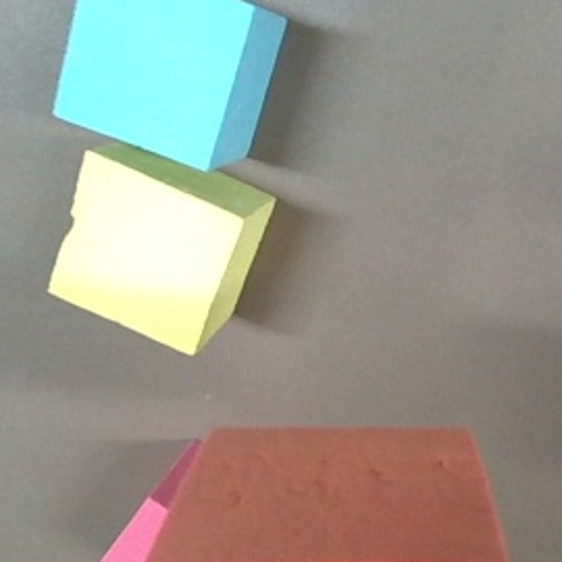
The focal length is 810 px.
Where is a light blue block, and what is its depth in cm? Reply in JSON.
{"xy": [171, 59], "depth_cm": 27.7}
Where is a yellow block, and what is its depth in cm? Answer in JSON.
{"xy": [157, 252], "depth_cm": 30.3}
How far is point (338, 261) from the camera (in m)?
0.36
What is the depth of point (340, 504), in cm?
14.8
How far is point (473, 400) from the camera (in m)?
0.38
